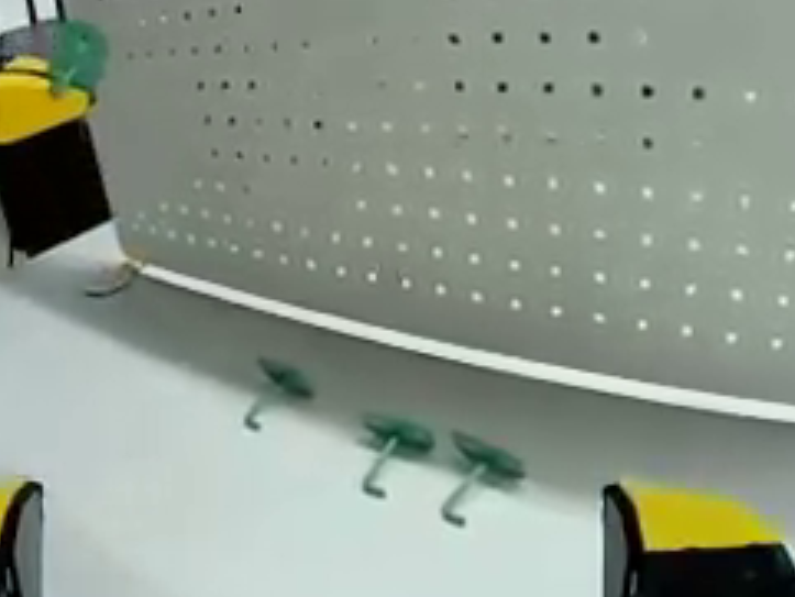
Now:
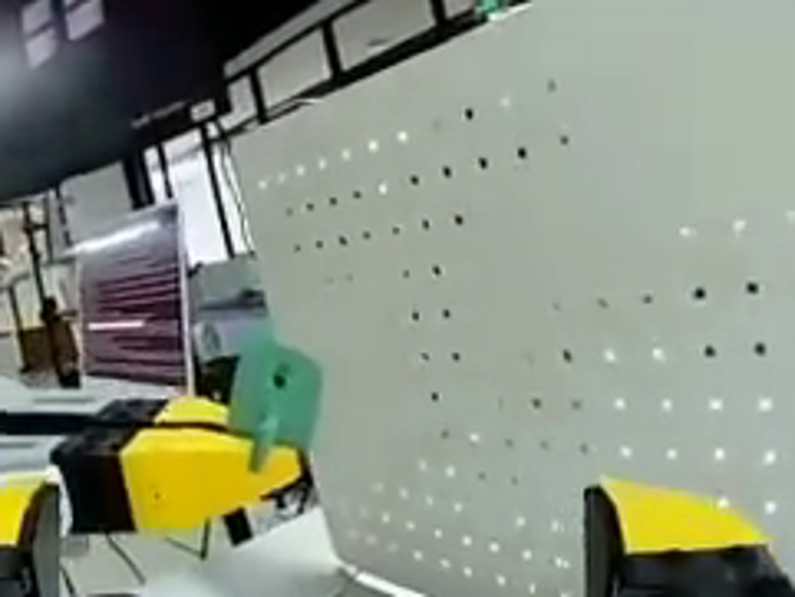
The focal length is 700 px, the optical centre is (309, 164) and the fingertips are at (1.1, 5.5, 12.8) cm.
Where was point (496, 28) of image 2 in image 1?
out of view
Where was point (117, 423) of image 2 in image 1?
out of view
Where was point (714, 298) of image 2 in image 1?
[504, 42]
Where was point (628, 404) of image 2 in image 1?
[410, 125]
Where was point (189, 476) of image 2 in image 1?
[19, 102]
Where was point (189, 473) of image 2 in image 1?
[19, 100]
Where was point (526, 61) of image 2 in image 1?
out of view
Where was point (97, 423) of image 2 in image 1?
out of view
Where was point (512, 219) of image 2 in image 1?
out of view
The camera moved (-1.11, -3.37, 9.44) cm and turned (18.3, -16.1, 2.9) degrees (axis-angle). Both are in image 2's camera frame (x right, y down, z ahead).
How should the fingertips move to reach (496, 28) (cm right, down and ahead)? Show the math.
Same point in image 1: out of view, so can't triangulate
Estimated depth ≈ 32.7 cm
Right of the camera ≈ 9.1 cm
Down from the camera ≈ -6.6 cm
From the fingertips = (right, down, depth) − fingertips = (9.1, -6.6, 32.7) − (1.1, 5.5, 12.8) = (8.0, -12.1, 19.9) cm
Would the fingertips close on that exact spot? no
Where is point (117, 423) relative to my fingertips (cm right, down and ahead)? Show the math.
Same point in image 1: out of view, so can't triangulate
Estimated depth ≈ 19.7 cm
Right of the camera ≈ -5.9 cm
Down from the camera ≈ 7.9 cm
From the fingertips = (right, down, depth) − fingertips = (-5.9, 7.9, 19.7) − (1.1, 5.5, 12.8) = (-7.0, 2.4, 6.9) cm
Would the fingertips close on that exact spot? no
